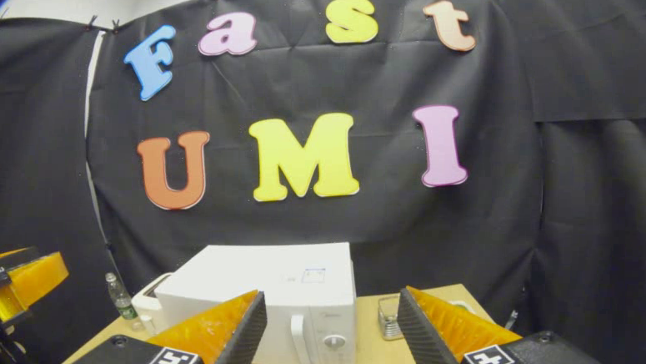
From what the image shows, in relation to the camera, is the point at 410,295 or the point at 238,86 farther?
the point at 238,86

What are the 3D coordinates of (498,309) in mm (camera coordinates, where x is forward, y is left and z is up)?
(854, -780, -631)

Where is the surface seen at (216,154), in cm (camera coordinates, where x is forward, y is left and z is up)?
(87.4, 37.5, 11.4)

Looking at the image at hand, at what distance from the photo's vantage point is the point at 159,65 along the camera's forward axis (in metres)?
0.843

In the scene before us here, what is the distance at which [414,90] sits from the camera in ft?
2.732

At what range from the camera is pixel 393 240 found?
2.872ft

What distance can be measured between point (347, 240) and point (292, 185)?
28.4cm

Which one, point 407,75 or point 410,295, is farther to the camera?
point 407,75

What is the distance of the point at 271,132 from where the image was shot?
2.948ft

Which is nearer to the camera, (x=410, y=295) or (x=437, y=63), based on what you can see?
(x=410, y=295)

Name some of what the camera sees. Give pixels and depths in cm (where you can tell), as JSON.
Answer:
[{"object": "small glass container", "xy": [389, 318]}, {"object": "small clear bottle", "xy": [121, 296]}, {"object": "white microwave", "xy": [277, 300], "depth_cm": 41.7}]

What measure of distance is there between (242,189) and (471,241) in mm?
856

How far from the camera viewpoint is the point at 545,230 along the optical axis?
28.84 inches

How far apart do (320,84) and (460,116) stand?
0.503 meters

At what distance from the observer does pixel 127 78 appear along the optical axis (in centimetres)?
83.2

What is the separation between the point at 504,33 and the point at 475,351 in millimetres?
1223

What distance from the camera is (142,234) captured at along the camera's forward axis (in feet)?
2.982

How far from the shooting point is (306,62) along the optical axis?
2.798 ft
